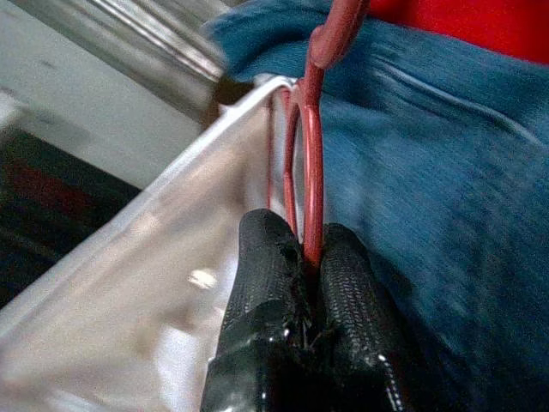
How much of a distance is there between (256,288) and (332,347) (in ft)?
0.05

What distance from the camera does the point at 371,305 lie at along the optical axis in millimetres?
62

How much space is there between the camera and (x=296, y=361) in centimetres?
5.5

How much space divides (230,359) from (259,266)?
17mm

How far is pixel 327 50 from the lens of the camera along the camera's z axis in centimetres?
7.0

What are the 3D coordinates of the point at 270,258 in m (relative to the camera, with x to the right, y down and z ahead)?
(-0.001, 0.011, 0.068)

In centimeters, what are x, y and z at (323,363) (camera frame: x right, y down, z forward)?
(0.8, 2.7, 5.9)

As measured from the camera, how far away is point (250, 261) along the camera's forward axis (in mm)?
70

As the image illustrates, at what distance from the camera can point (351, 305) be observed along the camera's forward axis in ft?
0.20

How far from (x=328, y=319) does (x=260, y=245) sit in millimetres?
20

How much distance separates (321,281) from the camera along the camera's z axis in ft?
0.24

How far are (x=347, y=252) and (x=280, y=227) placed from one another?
1.6 cm

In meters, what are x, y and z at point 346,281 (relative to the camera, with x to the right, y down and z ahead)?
(0.013, 0.015, 0.067)

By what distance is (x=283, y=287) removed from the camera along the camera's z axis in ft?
0.20

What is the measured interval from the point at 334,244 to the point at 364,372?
30 mm

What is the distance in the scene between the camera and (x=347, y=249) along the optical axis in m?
0.08

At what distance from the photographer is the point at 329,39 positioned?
68 millimetres
